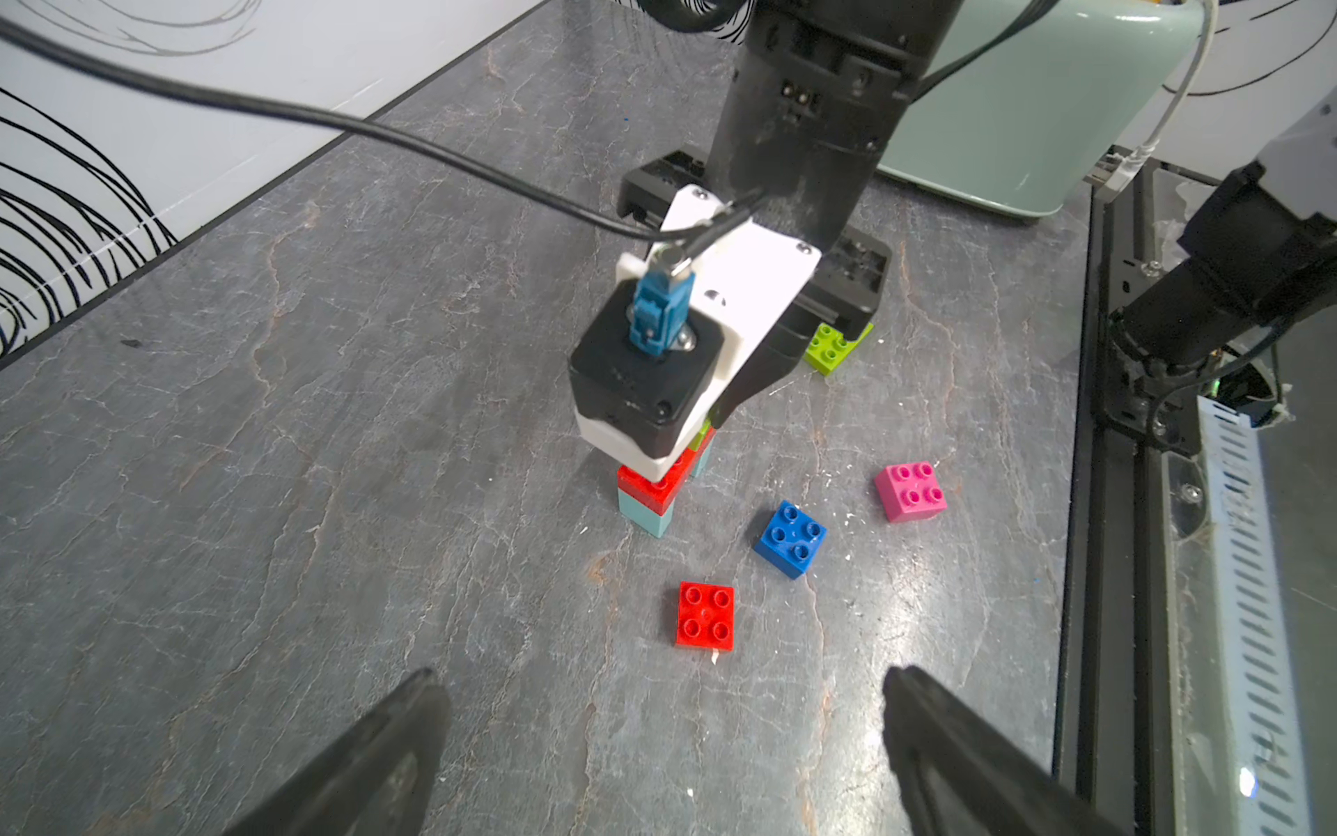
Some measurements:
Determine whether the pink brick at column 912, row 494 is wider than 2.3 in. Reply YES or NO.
NO
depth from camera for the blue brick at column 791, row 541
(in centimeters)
I'd say 28.7 cm.
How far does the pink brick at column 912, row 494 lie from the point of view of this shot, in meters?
I'd estimate 0.307 m.
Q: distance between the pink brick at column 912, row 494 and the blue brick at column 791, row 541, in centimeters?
Approximately 9.0 cm.
